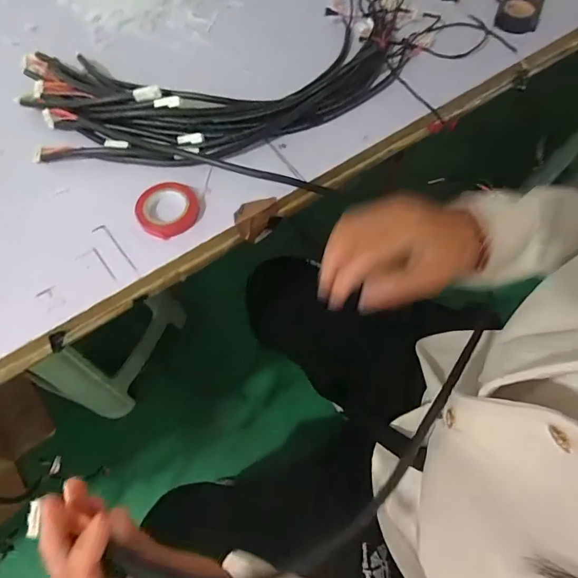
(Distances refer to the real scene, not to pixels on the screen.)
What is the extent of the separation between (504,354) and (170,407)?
1.00 meters

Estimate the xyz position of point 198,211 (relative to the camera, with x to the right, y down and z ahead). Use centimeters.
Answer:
(-8.9, -7.6, 40.9)

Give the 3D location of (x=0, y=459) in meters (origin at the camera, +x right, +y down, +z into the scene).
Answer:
(-0.667, 0.393, 0.963)

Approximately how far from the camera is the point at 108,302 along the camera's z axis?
0.38 metres

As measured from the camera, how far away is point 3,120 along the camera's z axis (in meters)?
0.58

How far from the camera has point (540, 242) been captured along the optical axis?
0.35m

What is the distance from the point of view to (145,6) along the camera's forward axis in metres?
0.55

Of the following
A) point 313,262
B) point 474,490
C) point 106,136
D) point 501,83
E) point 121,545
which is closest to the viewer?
point 121,545

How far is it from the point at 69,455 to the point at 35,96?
34.60 inches

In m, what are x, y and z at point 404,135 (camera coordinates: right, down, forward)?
(0.132, -0.176, 0.477)

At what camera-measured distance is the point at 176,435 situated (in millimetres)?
1105

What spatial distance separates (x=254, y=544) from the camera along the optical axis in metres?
0.65

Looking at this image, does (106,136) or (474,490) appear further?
(106,136)

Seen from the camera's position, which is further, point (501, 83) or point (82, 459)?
point (82, 459)

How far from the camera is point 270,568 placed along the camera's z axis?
0.33 metres

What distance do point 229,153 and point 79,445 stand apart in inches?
36.22

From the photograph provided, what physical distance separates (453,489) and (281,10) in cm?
98.7

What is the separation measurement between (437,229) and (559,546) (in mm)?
209

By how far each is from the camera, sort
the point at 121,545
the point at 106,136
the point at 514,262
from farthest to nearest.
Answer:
the point at 106,136, the point at 514,262, the point at 121,545

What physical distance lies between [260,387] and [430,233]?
90.0 cm

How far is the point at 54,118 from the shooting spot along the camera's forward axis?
45.6 centimetres

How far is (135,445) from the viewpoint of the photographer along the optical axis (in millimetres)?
1070
